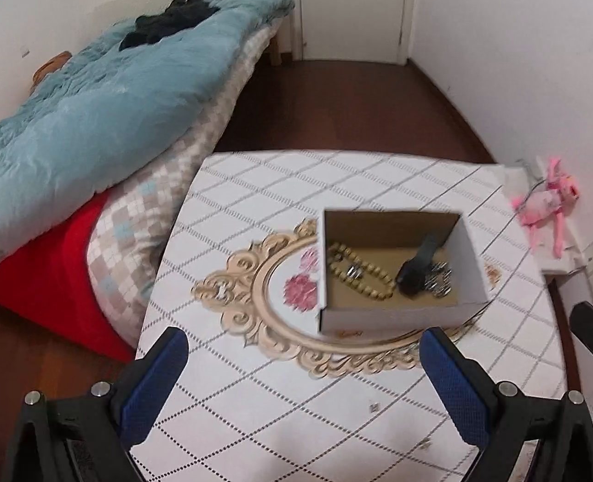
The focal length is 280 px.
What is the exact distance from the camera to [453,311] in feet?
0.82

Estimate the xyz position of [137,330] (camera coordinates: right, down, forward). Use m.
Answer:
(-0.246, 0.136, 0.370)

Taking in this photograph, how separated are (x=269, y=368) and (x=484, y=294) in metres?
0.24

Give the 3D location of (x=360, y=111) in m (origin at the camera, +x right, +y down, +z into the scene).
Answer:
(0.352, -0.718, 1.418)

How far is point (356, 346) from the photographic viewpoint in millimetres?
290

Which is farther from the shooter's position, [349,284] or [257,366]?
[349,284]

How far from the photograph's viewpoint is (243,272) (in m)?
0.35

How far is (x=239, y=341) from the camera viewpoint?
0.979 ft

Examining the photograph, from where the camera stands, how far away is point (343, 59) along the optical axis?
6.413 feet

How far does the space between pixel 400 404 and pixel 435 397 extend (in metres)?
0.04

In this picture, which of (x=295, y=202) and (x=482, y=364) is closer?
(x=482, y=364)

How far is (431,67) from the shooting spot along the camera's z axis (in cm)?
153.2

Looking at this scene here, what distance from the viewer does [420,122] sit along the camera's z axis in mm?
1363

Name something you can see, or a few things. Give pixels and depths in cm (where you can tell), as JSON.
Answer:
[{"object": "patterned table", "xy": [263, 422], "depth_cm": 24.5}, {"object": "black wristband", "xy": [417, 263], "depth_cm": 29.2}, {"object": "beige bead bracelet", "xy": [360, 277]}, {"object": "pink plush toy", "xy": [546, 206]}, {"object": "open cardboard box", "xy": [401, 319], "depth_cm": 26.3}, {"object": "silver chain", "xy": [438, 282]}]

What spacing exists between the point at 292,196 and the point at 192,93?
0.31 metres

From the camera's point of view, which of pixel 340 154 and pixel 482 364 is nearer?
pixel 482 364

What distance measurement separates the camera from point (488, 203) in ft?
1.32

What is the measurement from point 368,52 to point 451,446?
2.46 m
